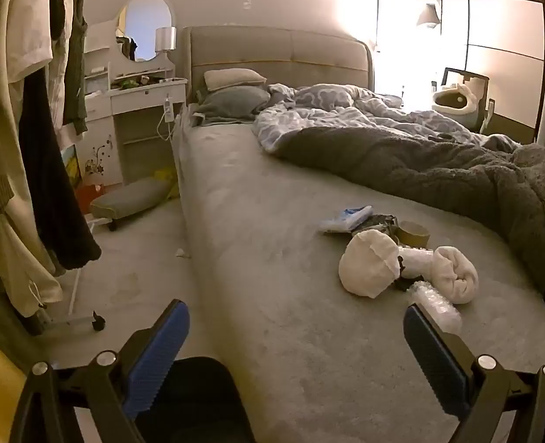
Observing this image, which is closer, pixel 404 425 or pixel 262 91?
pixel 404 425

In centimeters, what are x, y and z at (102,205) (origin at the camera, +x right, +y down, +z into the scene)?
(-87.3, -8.4, 117.7)

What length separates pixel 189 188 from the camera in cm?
83.5

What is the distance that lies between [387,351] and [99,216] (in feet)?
4.627

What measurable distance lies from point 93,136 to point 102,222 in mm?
585

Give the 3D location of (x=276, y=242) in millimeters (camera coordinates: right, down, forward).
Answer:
(5, 28, 374)

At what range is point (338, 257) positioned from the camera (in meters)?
0.335

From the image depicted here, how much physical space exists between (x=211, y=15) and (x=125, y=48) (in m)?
0.647

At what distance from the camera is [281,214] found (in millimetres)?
437

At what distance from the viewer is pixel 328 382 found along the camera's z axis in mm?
193

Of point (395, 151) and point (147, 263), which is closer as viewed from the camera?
point (395, 151)

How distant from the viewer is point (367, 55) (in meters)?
1.894

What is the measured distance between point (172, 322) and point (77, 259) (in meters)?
0.637

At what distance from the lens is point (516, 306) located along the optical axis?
22.1 centimetres

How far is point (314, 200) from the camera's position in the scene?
48.0 centimetres

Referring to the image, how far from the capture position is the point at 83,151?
1.331 m

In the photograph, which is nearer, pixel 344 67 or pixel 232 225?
pixel 232 225

